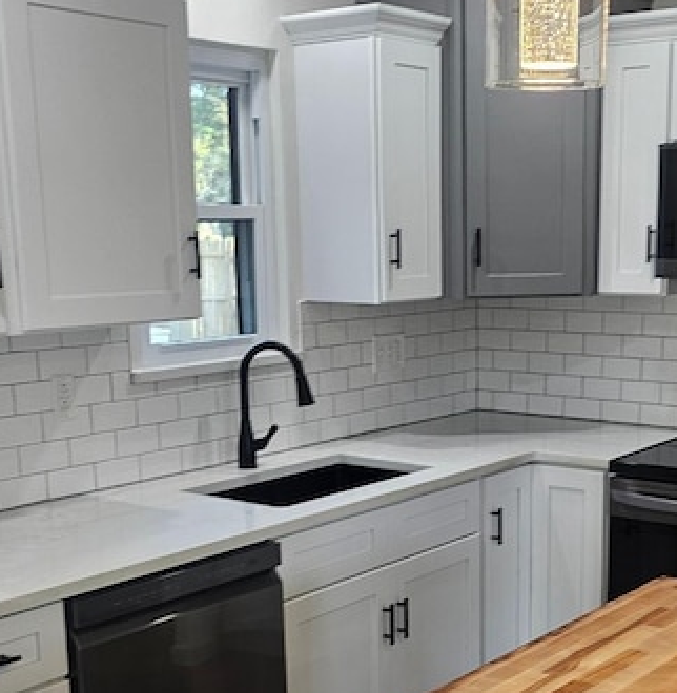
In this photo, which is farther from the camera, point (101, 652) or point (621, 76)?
point (621, 76)

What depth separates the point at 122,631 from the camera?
227 centimetres

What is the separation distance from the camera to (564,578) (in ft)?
10.9

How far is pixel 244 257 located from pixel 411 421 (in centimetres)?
94

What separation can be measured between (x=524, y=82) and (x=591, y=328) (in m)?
2.83

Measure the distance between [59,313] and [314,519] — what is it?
2.61 ft

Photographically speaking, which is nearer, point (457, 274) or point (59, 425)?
point (59, 425)

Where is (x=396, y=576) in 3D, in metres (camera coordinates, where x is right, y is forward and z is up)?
(0.17, 2.96, -0.64)

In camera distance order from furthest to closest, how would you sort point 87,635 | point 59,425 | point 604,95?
point 604,95 → point 59,425 → point 87,635

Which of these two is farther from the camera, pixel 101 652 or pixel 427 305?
pixel 427 305

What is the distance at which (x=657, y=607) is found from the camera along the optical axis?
190 centimetres

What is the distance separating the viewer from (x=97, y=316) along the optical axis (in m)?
2.53

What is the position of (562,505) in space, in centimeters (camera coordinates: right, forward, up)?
(72, 331, -51)

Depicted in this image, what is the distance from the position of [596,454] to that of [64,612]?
1.74 m

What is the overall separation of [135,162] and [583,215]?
1.56 m

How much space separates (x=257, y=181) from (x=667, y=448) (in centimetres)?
159

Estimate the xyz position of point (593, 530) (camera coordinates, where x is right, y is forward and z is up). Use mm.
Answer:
(799, 3230, -574)

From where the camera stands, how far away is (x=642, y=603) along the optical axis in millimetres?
1933

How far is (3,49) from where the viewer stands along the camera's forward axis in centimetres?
232

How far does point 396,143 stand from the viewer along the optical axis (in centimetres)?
326

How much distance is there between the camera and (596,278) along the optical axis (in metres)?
3.49

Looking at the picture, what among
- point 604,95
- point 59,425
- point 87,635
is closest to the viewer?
point 87,635

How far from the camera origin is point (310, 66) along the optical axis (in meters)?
3.32
